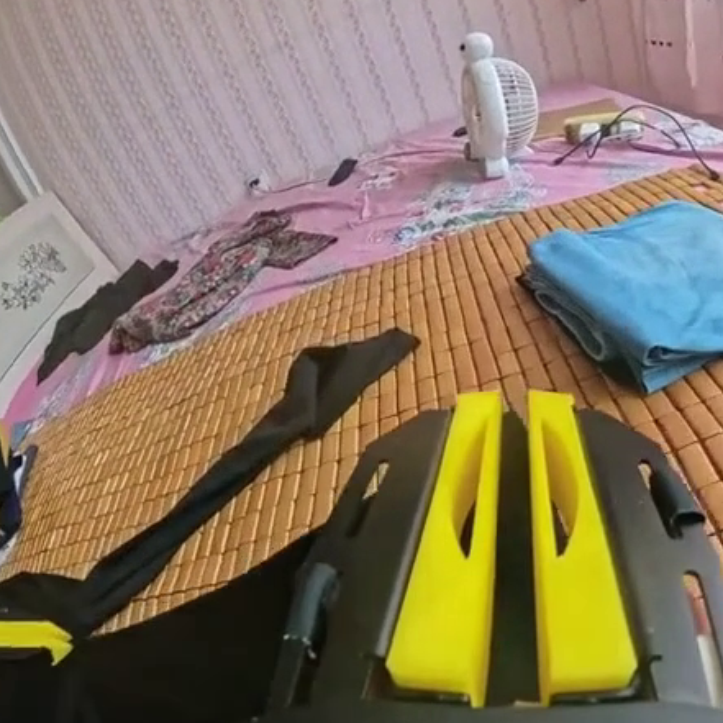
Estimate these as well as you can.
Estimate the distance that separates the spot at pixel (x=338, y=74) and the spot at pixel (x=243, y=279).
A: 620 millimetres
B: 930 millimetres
B
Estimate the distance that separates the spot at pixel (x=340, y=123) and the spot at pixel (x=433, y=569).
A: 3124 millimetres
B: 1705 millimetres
B
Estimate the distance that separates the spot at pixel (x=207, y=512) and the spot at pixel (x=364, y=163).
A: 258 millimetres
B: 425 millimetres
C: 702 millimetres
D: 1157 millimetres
D
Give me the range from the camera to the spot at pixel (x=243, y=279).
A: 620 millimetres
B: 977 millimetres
B
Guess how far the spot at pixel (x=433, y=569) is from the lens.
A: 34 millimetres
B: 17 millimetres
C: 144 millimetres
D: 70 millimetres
D
